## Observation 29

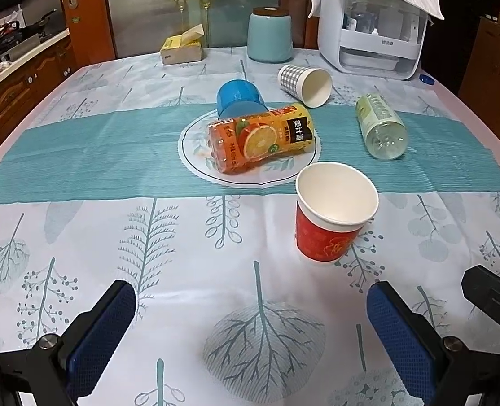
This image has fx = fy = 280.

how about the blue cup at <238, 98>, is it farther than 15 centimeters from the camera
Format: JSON {"answer": true}
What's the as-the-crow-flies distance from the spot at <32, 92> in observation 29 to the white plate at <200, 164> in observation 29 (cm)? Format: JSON {"answer_cm": 154.9}
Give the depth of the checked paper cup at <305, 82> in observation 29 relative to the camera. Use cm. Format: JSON {"answer_cm": 41.9}
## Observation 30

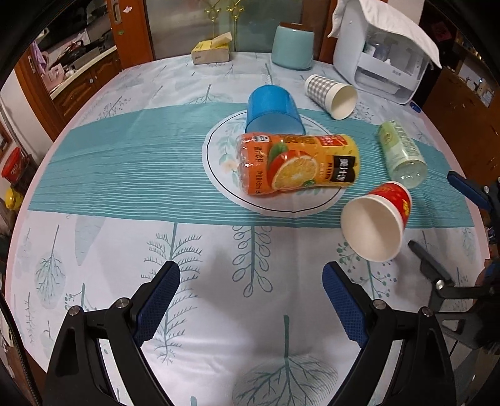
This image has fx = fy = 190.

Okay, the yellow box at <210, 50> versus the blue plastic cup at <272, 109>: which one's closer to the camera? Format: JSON {"answer": "blue plastic cup"}
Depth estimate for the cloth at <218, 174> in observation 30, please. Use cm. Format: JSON {"answer_cm": 21.9}
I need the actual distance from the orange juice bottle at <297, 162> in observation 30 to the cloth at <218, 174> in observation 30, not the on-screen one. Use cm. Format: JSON {"answer_cm": 9.5}
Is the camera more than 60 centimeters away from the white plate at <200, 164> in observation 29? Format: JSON {"answer": false}
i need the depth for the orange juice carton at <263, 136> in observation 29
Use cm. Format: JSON {"answer_cm": 30.9}
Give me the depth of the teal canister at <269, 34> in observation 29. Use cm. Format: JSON {"answer_cm": 54.9}
